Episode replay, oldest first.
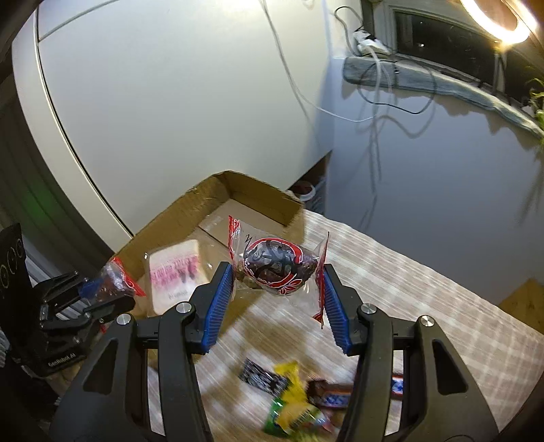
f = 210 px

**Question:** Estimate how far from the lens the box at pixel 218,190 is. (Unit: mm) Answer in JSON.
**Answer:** {"answer_mm": 342}

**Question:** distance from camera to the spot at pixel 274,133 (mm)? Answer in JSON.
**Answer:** {"answer_mm": 444}

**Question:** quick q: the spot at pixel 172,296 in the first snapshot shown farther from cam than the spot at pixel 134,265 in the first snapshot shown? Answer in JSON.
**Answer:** {"answer": false}

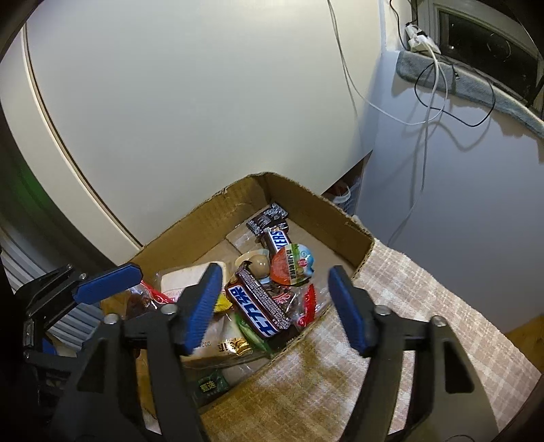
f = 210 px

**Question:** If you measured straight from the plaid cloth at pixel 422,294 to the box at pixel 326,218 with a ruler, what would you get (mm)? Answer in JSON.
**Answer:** {"answer_mm": 147}

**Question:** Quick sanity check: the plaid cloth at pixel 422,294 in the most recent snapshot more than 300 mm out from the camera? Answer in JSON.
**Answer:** {"answer": false}

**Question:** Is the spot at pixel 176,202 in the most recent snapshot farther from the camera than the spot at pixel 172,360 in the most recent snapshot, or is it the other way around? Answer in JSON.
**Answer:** {"answer": "spot at pixel 176,202 in the most recent snapshot"}

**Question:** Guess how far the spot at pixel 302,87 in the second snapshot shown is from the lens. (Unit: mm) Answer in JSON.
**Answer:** {"answer_mm": 277}

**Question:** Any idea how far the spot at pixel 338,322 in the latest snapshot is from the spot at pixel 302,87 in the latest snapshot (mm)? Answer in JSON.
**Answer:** {"answer_mm": 319}

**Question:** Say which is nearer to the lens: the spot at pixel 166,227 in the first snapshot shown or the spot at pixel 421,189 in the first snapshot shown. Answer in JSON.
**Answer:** {"answer": "spot at pixel 166,227 in the first snapshot shown"}

